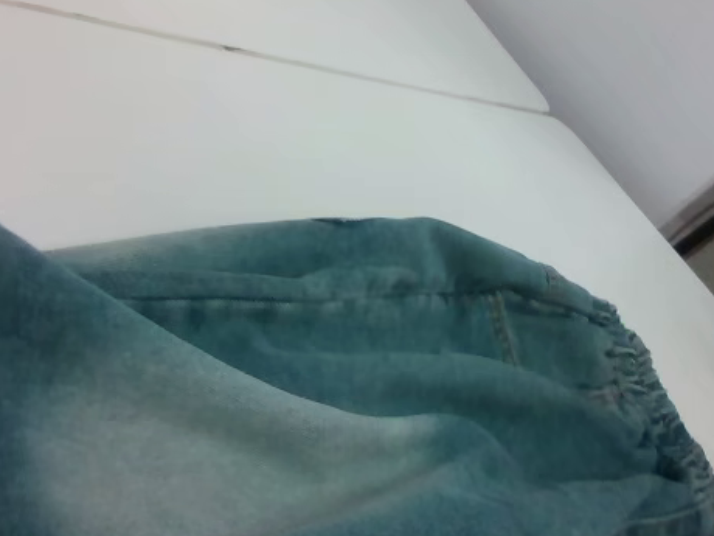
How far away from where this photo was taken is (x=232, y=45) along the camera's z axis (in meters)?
0.561

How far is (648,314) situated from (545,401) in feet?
0.907

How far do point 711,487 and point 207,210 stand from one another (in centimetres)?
29.9

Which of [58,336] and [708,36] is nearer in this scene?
[58,336]

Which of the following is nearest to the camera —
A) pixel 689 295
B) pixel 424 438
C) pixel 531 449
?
pixel 424 438

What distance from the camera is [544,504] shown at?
14.64 inches

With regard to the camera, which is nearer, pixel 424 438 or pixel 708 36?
pixel 424 438

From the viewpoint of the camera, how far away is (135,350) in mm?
295

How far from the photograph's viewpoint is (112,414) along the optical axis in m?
0.292

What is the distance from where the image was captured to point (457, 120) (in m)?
0.732

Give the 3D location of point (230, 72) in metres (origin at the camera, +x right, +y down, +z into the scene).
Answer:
(-0.072, -0.111, 0.536)

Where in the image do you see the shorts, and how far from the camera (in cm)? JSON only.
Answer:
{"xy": [286, 468], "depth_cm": 33.0}

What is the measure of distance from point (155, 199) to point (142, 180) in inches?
0.44

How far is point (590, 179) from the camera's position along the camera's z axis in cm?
84.9

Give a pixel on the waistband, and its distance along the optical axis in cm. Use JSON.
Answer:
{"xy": [657, 421], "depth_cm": 52.5}

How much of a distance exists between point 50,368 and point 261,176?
219mm

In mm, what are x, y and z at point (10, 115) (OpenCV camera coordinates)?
(-141, -62, 381)

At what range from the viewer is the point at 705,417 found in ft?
2.121

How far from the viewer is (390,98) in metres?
0.672
